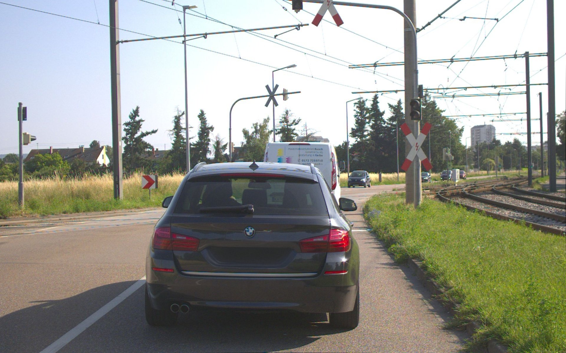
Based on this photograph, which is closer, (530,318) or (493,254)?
(530,318)

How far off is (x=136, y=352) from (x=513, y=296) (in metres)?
3.54

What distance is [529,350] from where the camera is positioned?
23.1 feet

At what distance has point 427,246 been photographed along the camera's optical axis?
14.1m

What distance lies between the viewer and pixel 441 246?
1453 cm

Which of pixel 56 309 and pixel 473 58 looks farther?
pixel 473 58

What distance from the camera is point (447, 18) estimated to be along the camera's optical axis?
2937cm

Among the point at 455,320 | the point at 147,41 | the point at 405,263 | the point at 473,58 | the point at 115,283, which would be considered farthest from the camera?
the point at 473,58

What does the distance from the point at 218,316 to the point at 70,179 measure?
29.1m

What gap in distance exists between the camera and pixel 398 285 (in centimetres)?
1223

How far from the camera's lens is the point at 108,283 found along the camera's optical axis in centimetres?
1210

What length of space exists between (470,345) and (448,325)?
1.14 metres

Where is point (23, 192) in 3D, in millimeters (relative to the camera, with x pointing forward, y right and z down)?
(32807, -8383, 634)

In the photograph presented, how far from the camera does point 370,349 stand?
806cm

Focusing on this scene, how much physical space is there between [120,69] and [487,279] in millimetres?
26591

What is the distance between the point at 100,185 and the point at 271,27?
879 cm

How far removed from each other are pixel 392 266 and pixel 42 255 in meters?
5.23

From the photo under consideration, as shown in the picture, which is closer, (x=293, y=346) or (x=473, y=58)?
(x=293, y=346)

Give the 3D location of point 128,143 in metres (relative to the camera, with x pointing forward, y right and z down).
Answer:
(35.50, -5.35, -1.03)

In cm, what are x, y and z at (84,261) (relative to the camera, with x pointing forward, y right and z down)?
(1452, -282, 127)

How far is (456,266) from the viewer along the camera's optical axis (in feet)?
38.9

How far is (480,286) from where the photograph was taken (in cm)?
1024

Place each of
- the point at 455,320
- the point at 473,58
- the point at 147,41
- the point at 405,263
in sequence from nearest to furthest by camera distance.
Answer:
the point at 455,320 → the point at 405,263 → the point at 147,41 → the point at 473,58
